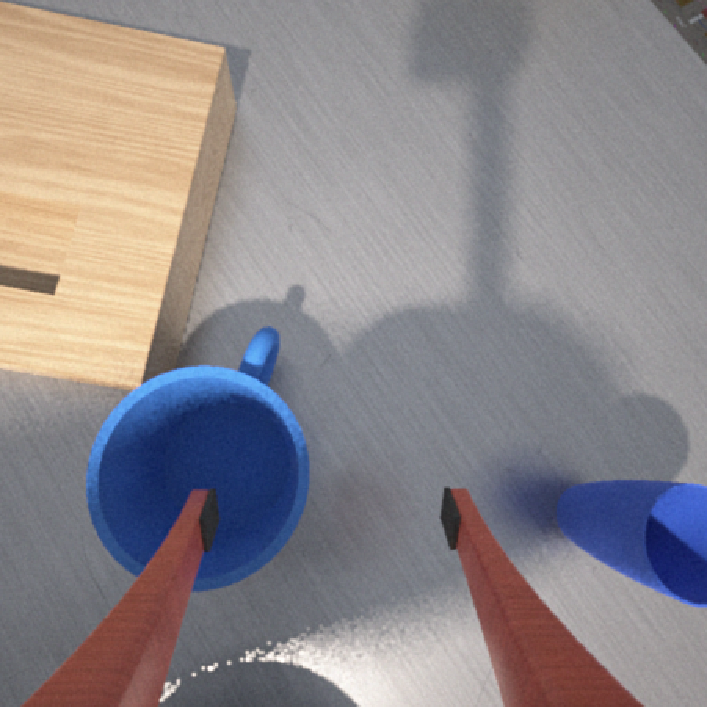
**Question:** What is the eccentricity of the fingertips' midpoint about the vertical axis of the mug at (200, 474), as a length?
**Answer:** 0.052 m

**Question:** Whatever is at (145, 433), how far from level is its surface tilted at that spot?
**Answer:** 86 degrees

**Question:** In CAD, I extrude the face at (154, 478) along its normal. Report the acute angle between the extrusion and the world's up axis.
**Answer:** 85 degrees

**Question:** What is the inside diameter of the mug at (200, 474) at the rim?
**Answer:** 0.078 m

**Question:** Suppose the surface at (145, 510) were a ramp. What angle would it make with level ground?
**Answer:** 85 degrees

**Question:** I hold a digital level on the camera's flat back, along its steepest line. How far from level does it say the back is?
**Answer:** 13 degrees

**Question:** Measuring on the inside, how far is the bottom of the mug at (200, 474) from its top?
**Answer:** 0.068 m

